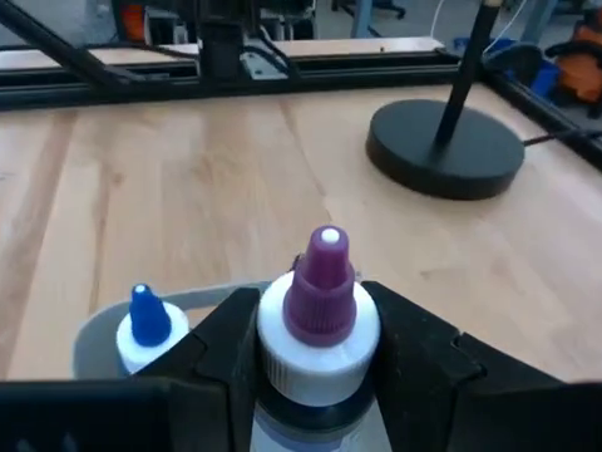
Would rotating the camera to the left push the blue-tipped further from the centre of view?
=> no
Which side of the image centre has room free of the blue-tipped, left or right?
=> right
